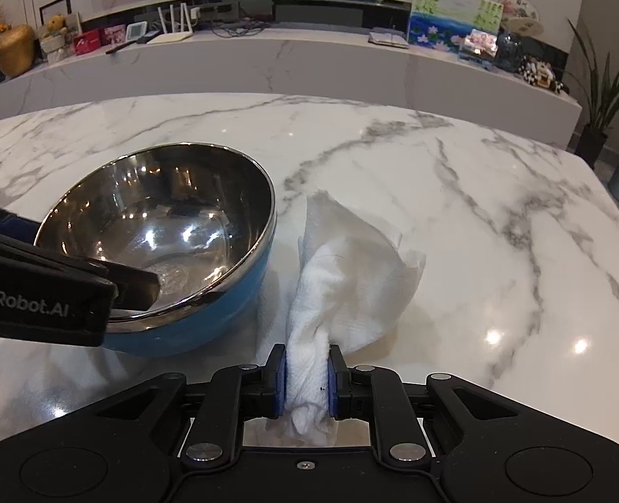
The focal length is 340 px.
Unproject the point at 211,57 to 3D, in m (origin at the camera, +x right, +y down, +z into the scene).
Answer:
(-0.400, -0.800, 1.227)

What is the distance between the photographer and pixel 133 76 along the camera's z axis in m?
1.30

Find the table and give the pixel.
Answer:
(471,217)

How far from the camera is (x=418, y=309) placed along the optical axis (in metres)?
0.20

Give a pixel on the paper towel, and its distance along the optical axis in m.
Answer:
[351,273], 0.145 m

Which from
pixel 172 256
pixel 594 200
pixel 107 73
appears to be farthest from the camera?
pixel 107 73

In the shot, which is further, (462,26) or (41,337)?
(462,26)

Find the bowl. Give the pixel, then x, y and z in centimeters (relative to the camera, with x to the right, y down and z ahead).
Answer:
(161, 240), at (-8.3, -0.7, 18.4)

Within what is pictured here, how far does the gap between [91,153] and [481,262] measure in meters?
0.41

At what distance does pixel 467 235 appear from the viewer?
10.02 inches

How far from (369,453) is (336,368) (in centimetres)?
5.1

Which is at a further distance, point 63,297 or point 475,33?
point 475,33

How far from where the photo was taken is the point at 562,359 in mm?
177

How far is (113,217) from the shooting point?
0.563ft

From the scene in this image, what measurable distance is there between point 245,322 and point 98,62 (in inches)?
68.04

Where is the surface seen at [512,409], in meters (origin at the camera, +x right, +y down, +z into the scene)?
(0.048, 0.036, 0.065)

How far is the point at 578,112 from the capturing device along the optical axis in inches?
40.59

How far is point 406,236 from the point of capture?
249 millimetres

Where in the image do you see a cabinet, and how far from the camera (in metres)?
(263, 69), 1.241 metres

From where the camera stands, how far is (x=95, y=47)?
1.37 meters

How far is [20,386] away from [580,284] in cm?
41.8
